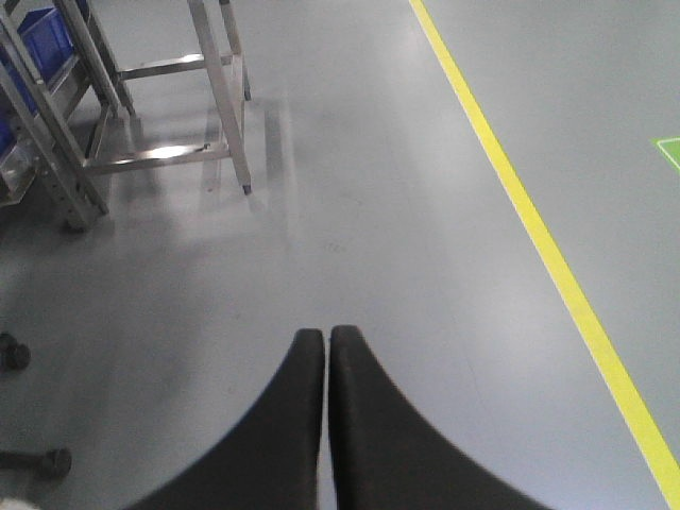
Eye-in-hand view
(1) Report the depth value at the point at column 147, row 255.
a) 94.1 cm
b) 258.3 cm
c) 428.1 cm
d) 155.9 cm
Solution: d
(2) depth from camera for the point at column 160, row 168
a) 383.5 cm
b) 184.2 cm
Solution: b
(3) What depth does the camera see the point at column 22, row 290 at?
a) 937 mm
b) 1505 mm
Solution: b
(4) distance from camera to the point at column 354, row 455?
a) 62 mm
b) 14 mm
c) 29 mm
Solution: a
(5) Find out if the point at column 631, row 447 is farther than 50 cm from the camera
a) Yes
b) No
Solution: a
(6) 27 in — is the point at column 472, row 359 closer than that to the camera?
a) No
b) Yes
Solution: a
